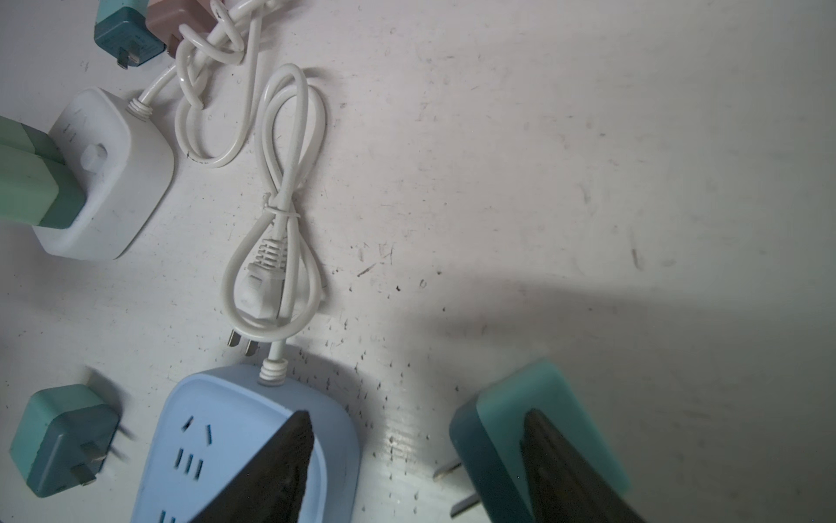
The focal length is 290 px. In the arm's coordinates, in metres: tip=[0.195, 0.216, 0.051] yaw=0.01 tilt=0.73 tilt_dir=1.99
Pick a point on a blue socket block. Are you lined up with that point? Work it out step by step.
Blue socket block: at (123, 35)
Spot straight below the gripper: (444, 393)
Error right in the image: about -0.237 m
Error up in the image: about 0.230 m
Image right, in the arm's axes = (cos(yaw), sin(yaw)) = (cos(0.01), sin(0.01)) = (1.000, 0.010)
Image up, in the arm's axes = (-sin(yaw), cos(yaw)) = (-0.010, 1.000)
Move = error right * image right + error up * image up = -0.237 * (1.000, 0.010) + 0.230 * (-0.010, 1.000) = (-0.239, 0.228) m
Target = tip + move = (0.195, 0.216) + (-0.239, 0.228) = (-0.044, 0.444) m
Distance to move = sqrt((-0.239)^2 + 0.228^2) = 0.330 m
Lined up (within 0.02 m)? 0.330 >= 0.02, so no
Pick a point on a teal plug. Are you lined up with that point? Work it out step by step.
Teal plug: at (68, 462)
Spot straight below the gripper: (444, 393)
Error right in the image: about -0.217 m
Error up in the image: about -0.044 m
Image right, in the arm's axes = (cos(yaw), sin(yaw)) = (cos(0.01), sin(0.01)) = (1.000, 0.010)
Image up, in the arm's axes = (-sin(yaw), cos(yaw)) = (-0.010, 1.000)
Move = error right * image right + error up * image up = -0.217 * (1.000, 0.010) + (-0.044) * (-0.010, 1.000) = (-0.217, -0.046) m
Target = tip + move = (0.195, 0.216) + (-0.217, -0.046) = (-0.022, 0.170) m
Distance to move = sqrt((-0.217)^2 + (-0.046)^2) = 0.222 m
Lined up (within 0.02 m)? 0.222 >= 0.02, so no
